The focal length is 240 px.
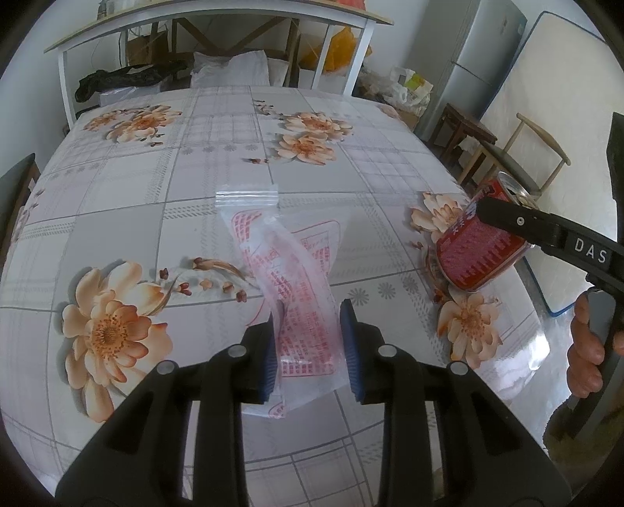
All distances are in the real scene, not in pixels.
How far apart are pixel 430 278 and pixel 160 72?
3.493ft

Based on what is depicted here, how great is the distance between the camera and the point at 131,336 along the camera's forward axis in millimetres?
107

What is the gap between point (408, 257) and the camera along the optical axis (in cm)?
19.6

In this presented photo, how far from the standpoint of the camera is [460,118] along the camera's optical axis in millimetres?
1064

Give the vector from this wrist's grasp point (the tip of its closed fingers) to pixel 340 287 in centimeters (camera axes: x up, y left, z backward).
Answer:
(0.8, -1.9, -3.3)

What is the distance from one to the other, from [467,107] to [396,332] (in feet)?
6.643

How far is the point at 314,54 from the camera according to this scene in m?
1.220

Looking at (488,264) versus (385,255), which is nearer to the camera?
(488,264)

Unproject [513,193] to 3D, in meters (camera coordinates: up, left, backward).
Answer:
(0.042, -0.153, -0.133)

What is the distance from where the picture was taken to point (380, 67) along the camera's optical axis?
5.255 ft

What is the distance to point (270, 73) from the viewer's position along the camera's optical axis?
3.330 ft

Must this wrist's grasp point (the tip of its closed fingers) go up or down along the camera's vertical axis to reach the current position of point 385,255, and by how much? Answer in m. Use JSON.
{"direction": "up", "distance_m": 0.029}

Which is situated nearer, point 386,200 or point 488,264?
point 488,264

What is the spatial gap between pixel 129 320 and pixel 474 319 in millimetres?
264

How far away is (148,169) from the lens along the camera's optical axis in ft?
0.644

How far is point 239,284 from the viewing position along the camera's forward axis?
14.8 centimetres

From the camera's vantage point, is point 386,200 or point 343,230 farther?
point 386,200

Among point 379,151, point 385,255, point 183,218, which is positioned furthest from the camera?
point 379,151

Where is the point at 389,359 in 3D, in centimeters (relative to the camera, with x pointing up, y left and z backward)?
(-3.6, -2.4, -6.8)

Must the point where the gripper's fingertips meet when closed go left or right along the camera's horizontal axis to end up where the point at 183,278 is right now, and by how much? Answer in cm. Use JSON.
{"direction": "left", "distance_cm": 8.5}

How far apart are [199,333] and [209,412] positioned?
0.087 m

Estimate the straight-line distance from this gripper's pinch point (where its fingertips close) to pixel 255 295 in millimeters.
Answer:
40

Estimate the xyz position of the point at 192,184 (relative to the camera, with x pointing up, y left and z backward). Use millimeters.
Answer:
(58, 111, -195)

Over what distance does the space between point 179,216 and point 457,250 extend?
0.730 feet

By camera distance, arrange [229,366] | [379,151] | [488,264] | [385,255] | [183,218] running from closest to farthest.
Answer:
1. [229,366]
2. [488,264]
3. [183,218]
4. [385,255]
5. [379,151]

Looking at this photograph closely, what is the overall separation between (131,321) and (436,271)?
240 mm

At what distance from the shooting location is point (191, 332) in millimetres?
121
